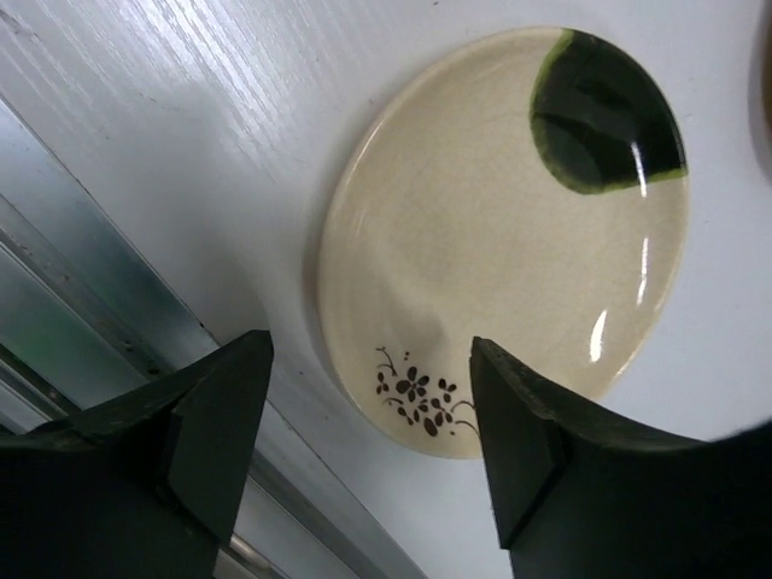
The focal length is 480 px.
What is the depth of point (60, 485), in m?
0.055
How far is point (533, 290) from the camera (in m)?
0.188
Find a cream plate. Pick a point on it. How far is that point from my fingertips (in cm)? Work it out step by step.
Where the fingertips would meet: at (366, 347), depth ≈ 14.9 cm
Cream plate: at (508, 210), depth ≈ 17.2 cm
Forward = object depth - fingertip depth = 17.2 - 14.9 = 2.3 cm
Right of the fingertips ≈ 5.1 cm
Down from the fingertips ≈ -4.7 cm
Distance = √(forward² + right² + down²) = √(2.3² + 5.1² + (-4.7)²) = 7.3 cm
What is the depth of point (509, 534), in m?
0.100
